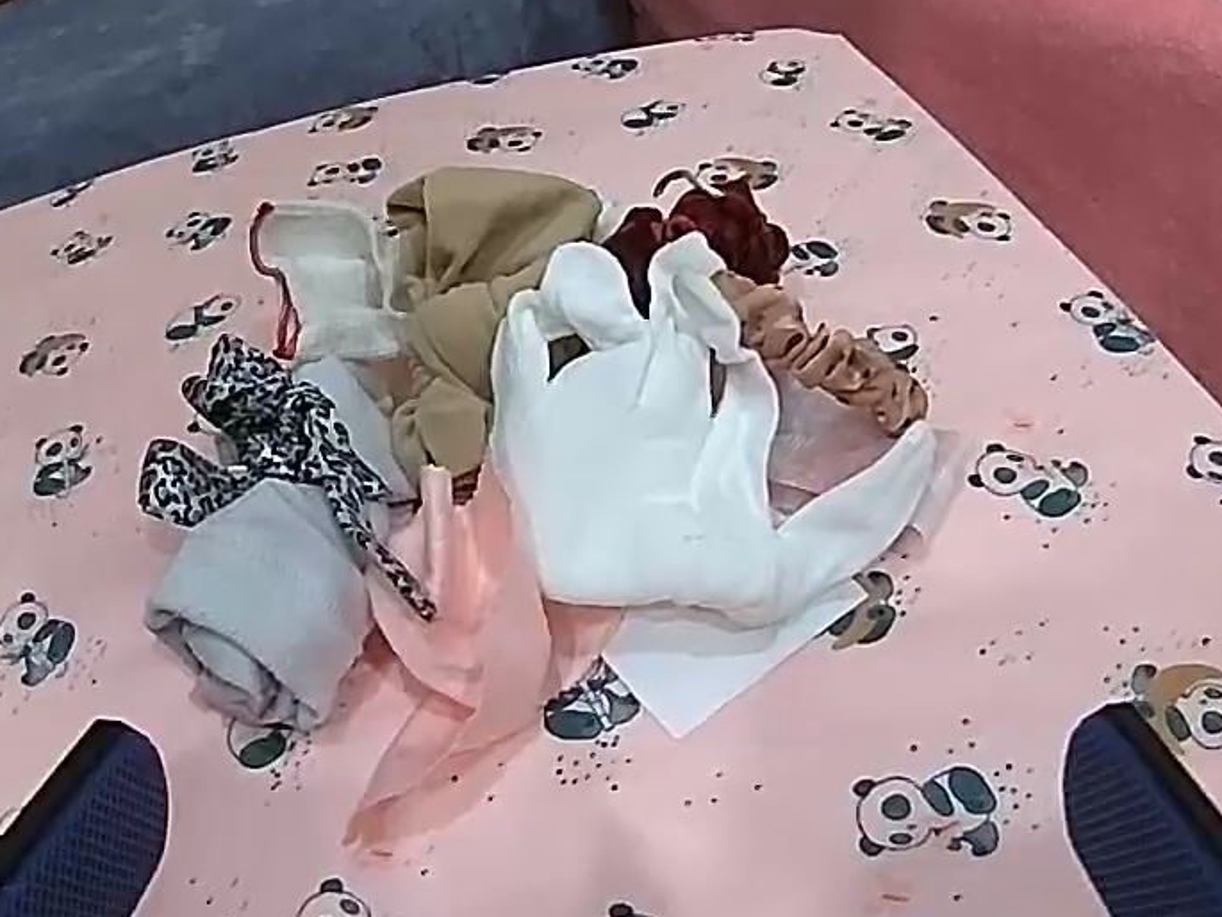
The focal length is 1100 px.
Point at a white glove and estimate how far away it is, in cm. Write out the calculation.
Pixel: (666, 470)
Endpoints: (506, 318), (829, 588)
Span in the image = √((829 − 506)² + (588 − 318)²) = 421 px
Actual span ≈ 11.1 cm
Depth = focal length × actual span ÷ span in the image = 1100 × 11.1 ÷ 421 = 29.0 cm
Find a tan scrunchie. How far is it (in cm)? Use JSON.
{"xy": [844, 363], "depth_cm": 28.5}
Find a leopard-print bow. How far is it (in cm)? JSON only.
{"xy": [264, 443], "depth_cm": 29.5}
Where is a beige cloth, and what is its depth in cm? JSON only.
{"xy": [478, 282], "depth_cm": 31.7}
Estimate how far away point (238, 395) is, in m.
0.293
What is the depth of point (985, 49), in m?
0.562
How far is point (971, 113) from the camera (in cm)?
59.1
